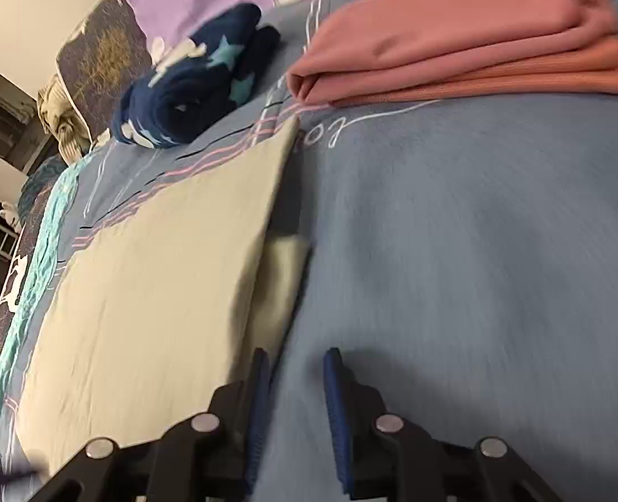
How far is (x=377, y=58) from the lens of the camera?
0.173 m

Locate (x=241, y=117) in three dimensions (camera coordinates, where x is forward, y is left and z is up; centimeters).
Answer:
(31.3, 6.4, 13.0)

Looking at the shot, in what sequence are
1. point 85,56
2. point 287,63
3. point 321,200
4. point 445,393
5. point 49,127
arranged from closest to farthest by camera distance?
1. point 445,393
2. point 321,200
3. point 287,63
4. point 85,56
5. point 49,127

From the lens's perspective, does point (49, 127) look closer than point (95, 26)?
No

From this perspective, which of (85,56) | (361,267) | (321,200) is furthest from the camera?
(85,56)

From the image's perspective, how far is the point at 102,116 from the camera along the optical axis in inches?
43.56

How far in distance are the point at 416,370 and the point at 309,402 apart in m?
0.046

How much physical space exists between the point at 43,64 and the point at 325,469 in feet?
6.324

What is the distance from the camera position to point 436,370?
104mm

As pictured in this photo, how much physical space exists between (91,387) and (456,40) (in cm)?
35.9

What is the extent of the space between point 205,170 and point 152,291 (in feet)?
0.382

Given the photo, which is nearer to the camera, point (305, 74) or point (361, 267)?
point (361, 267)

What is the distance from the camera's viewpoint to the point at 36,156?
245.6 cm

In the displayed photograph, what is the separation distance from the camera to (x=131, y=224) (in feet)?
1.090

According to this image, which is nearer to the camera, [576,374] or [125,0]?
[576,374]

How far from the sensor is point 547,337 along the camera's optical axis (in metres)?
0.084

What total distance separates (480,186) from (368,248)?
55 mm

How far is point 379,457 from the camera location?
0.226 ft

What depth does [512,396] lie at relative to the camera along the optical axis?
0.083m

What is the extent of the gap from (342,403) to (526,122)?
0.443 ft

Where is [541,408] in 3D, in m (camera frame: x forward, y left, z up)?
(0.075, -0.068, -0.044)

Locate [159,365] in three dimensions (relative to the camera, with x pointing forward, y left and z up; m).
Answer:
(0.191, 0.092, -0.070)

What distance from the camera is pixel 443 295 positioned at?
4.55 inches
